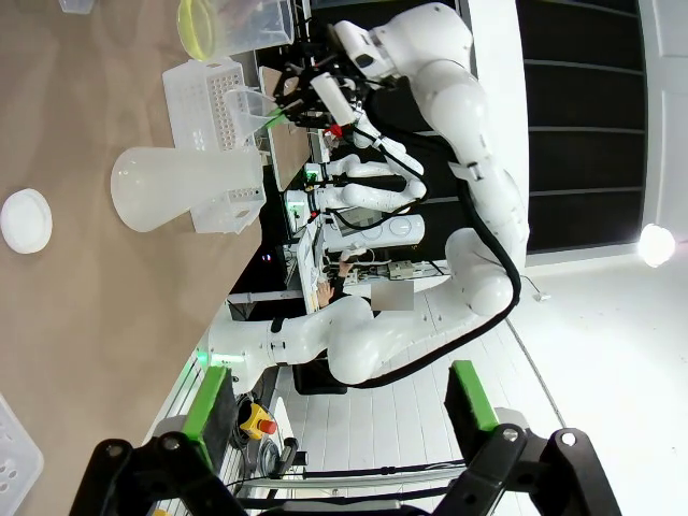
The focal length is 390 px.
Question: Can you tell me which is farther away, point (182,318) or point (560,347)?
Answer: point (560,347)

Question: Checking: how far is point (631,133) from my camera right now? [meters] A rough figure will do. Digits only.
Answer: 3.8

Question: Give me the depth of point (513,115). [meters] A rough figure will do. Digits only.
Answer: 3.8

Question: When you look at this photo, can you tell me which of the two, point (444,439) or point (241,216), is positioned farther away from the camera that took it?
Answer: point (444,439)

Question: does the camera sit more than 0.2 m from point (175,171)
Answer: yes

